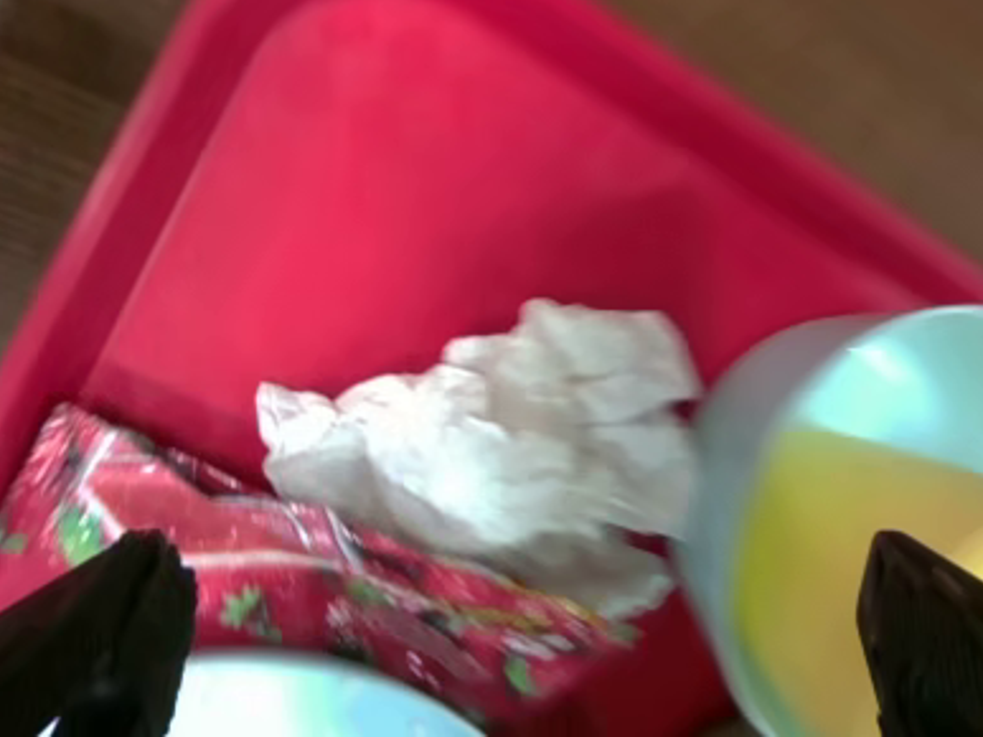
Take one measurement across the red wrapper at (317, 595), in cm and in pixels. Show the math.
Physical size ≈ 13.6 cm
Edges: (18, 478), (562, 692)
Size in the image = √((562 - 18)² + (692 - 478)²) = 585 px
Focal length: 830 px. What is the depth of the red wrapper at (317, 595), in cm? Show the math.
Depth = focal length × physical size / size in the image = 830 × 13.6 / 585 = 19.3 cm
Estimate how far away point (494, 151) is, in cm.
19.7
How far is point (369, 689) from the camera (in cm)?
18.1
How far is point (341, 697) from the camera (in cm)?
18.1
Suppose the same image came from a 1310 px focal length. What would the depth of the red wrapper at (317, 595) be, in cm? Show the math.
Depth = focal length × physical size / size in the image = 1310 × 13.6 / 585 = 30.5 cm
